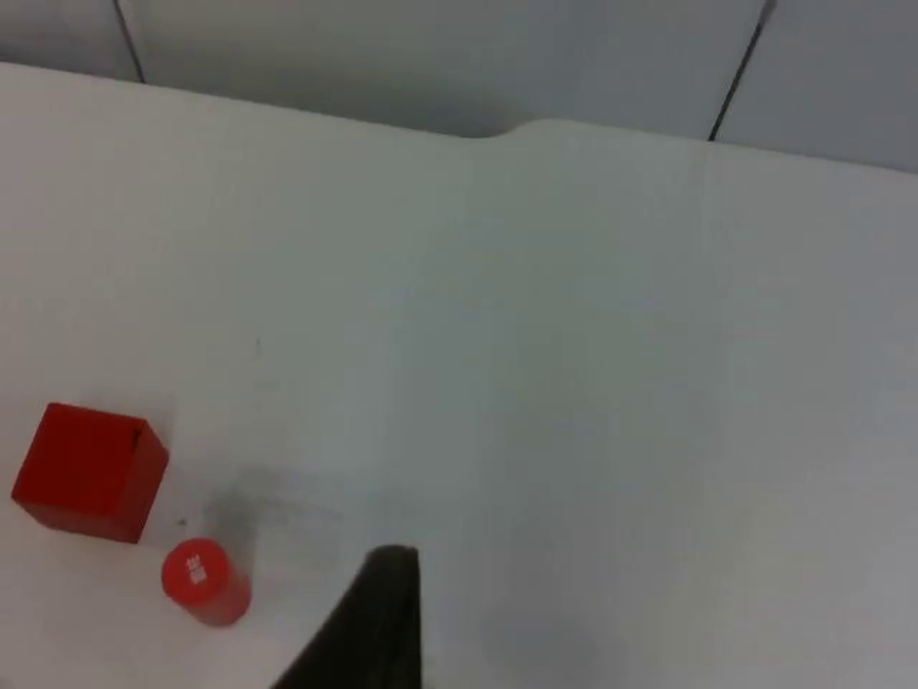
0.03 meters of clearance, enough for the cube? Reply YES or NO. NO
